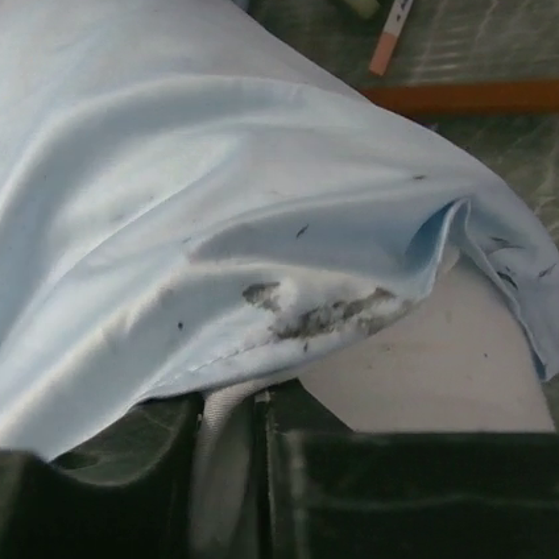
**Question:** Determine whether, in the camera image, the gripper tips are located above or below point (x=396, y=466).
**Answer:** The gripper tips appear above point (x=396, y=466) in the camera image.

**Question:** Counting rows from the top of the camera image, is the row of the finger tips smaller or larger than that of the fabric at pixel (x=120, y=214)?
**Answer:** The row number is larger for the finger tips.

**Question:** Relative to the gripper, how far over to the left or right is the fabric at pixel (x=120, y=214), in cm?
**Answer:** That's 3.6 cm left.

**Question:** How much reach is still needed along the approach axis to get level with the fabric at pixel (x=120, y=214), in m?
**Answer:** 0.039 m ahead.

